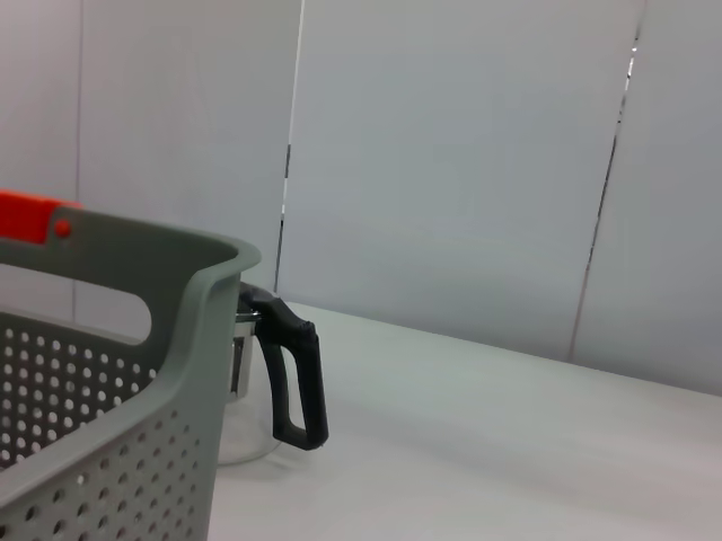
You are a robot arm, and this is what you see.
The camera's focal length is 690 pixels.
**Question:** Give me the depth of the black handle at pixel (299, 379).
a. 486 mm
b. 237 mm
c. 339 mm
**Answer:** a

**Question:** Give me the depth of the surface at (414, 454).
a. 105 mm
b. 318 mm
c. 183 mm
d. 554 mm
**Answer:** d

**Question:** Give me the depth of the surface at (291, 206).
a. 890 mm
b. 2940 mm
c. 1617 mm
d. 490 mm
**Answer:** a

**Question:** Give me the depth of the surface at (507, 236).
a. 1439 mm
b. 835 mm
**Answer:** b

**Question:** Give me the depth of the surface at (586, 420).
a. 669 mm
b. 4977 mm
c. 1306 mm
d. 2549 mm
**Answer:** a

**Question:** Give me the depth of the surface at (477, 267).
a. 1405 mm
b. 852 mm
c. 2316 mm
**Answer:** b

